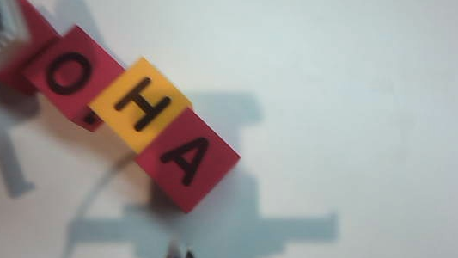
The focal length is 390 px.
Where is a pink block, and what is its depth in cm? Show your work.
Pixel: (188, 158)
Edges: (160, 187), (214, 132)
Size in pixels = √((214 - 160)² + (187 - 132)²) = 77 px
True size ≈ 5.0 cm
Depth = focal length × true size / size in pixels = 390 × 5.0 / 77 = 25.3 cm
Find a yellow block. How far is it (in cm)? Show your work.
Pixel: (123, 113)
Edges: (113, 129), (167, 80)
Size in pixels = √((167 - 113)² + (129 - 80)²) = 73 px
True size ≈ 4.9 cm
Depth = focal length × true size / size in pixels = 390 × 4.9 / 73 = 26.2 cm
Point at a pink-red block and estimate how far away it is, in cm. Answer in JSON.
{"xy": [43, 33], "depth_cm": 27.7}
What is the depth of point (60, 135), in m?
0.31
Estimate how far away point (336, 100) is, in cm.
31.9
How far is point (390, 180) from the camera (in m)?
0.30
